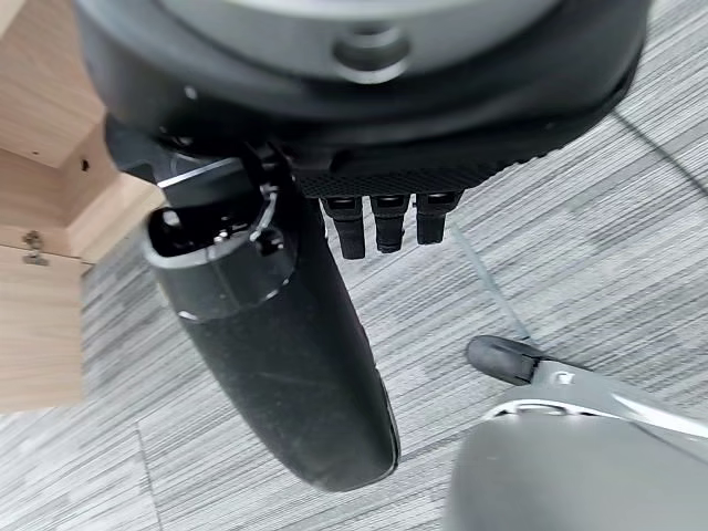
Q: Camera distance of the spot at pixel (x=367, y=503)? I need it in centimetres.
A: 57.9 centimetres
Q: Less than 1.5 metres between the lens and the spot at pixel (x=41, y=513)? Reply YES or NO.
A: YES
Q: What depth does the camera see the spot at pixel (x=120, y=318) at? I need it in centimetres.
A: 84.8 centimetres
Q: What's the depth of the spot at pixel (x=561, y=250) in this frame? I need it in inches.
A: 20.0 inches
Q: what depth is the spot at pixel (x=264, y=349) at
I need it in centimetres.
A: 6.2 centimetres
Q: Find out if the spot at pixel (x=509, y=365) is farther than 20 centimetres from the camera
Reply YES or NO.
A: YES
